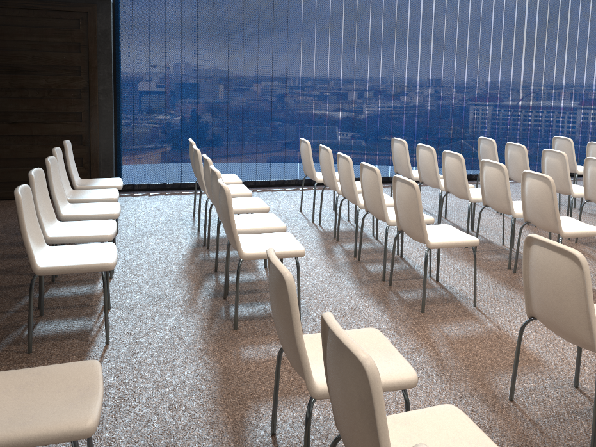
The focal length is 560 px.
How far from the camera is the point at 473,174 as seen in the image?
884 cm

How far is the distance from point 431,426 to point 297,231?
4.00m

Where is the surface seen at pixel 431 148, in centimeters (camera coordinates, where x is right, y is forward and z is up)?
(140, 579, 78)

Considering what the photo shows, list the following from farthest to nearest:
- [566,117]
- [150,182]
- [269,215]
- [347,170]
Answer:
[566,117]
[150,182]
[347,170]
[269,215]

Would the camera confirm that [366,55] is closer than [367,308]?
No

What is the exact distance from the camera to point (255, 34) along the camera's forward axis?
739cm

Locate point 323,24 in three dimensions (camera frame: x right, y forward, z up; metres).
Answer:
(0.36, 7.59, 2.78)

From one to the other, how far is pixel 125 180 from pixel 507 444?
596cm

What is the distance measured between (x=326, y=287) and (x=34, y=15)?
491cm

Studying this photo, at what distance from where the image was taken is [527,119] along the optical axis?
890cm

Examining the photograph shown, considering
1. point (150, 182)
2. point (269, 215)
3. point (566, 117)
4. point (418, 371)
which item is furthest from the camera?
point (566, 117)

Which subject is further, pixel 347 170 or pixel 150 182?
pixel 150 182

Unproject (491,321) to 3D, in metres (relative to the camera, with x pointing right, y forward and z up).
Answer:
(1.29, 3.84, -0.64)

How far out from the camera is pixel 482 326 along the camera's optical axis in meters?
3.75

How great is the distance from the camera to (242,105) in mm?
7561

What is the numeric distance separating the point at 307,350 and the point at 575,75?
846 centimetres

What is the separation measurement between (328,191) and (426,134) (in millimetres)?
1904

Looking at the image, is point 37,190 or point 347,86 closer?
point 37,190

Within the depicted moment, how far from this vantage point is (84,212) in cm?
454

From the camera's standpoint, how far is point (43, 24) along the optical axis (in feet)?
21.3

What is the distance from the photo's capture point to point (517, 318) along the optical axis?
3883 millimetres

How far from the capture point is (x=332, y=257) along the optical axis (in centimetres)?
507

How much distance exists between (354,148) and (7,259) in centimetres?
488
